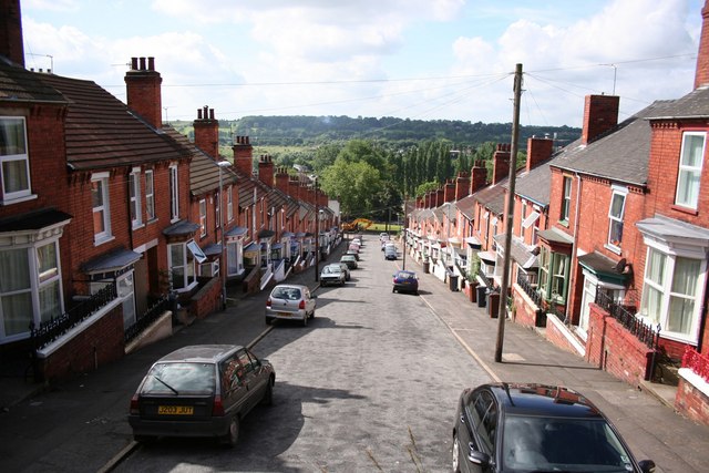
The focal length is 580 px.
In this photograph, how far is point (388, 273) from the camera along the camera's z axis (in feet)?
190

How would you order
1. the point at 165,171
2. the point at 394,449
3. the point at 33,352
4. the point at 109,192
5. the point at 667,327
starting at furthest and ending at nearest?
the point at 165,171, the point at 109,192, the point at 667,327, the point at 33,352, the point at 394,449

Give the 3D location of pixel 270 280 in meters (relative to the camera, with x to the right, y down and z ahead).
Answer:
(-5.60, 2.97, 38.88)

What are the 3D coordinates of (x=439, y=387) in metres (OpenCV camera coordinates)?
(2.01, 3.58, 13.78)

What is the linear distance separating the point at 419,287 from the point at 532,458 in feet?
121

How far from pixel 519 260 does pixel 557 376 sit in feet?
38.3

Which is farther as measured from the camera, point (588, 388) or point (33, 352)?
point (588, 388)

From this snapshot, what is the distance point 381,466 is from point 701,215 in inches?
370

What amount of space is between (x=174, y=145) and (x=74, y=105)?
484 centimetres

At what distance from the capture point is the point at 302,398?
12320 millimetres

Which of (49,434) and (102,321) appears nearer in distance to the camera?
(49,434)

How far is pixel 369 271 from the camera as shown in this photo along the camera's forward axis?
57.8 meters

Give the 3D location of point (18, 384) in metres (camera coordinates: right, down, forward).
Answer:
(-6.55, 2.89, 11.31)

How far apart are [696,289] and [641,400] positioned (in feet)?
9.20

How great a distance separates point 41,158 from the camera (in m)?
13.1

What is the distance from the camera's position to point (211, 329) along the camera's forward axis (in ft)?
69.0

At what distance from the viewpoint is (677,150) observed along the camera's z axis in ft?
45.9

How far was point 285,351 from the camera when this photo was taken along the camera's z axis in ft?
57.3

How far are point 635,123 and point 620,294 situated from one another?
9.32 meters

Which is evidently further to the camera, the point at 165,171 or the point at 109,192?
the point at 165,171

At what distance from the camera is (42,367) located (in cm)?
1157

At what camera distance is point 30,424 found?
9.97m

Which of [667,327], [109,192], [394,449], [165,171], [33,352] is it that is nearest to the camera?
[394,449]
